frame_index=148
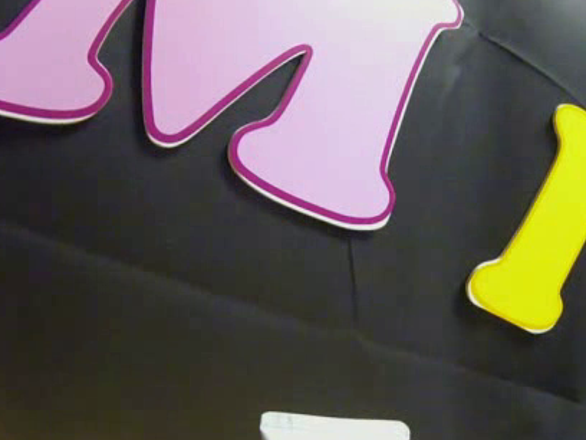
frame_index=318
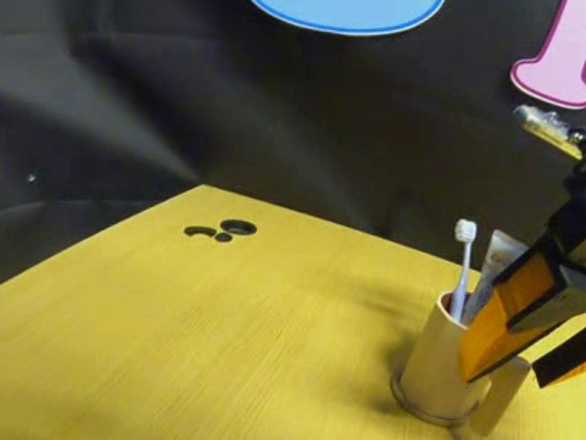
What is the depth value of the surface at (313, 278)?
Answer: 57.2 cm.
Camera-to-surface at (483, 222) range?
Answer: 67.6 cm.
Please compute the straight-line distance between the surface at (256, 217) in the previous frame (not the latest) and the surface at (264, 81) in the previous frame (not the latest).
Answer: 12.0 cm.
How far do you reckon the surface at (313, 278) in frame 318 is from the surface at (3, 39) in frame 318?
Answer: 66.4 cm.
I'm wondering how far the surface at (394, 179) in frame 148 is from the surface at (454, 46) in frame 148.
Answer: 17.4 cm.
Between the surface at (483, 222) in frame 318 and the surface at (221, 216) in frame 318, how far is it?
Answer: 40.6 cm.
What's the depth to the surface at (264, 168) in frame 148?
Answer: 34.4 cm.
